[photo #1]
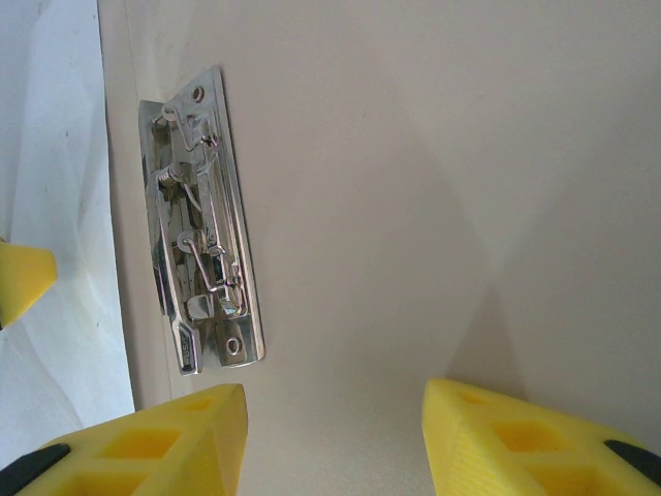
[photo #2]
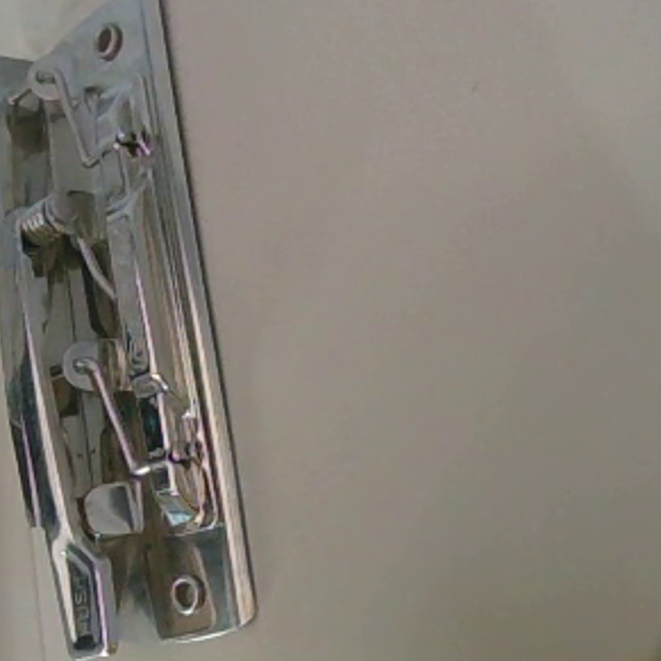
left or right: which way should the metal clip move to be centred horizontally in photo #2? right
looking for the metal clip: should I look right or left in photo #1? left
